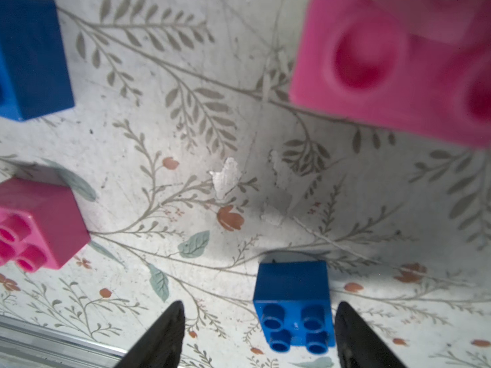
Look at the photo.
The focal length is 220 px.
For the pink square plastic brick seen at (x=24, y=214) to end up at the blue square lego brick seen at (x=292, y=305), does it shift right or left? right
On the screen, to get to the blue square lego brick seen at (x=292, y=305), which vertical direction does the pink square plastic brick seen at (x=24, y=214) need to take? down
